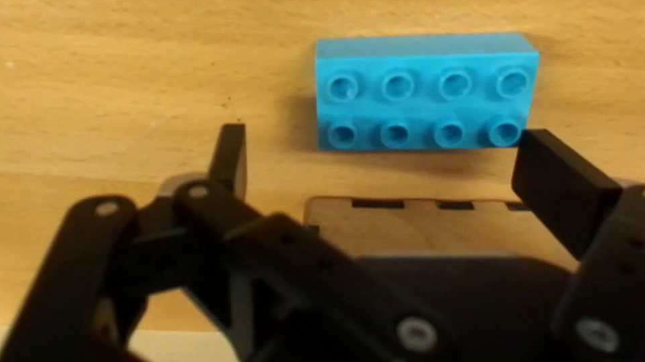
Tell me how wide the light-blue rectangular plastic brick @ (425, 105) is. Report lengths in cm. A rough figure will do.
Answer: Looks like 4 cm.
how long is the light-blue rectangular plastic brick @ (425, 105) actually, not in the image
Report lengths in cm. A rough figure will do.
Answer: around 6 cm
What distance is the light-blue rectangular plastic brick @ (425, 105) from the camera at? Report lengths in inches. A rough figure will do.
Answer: About 6 in.
